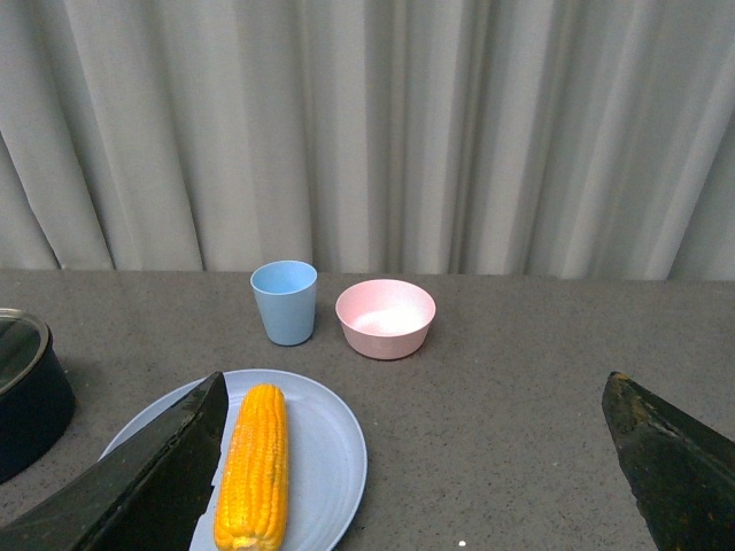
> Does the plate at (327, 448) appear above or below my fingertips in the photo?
below
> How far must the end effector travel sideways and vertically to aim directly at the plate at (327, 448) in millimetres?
45mm left; 269mm down
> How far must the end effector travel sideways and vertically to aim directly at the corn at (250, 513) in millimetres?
90mm left; 229mm down
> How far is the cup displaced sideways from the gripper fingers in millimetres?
113mm left
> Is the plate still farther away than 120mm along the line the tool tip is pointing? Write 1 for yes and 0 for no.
1
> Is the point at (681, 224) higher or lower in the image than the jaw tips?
higher
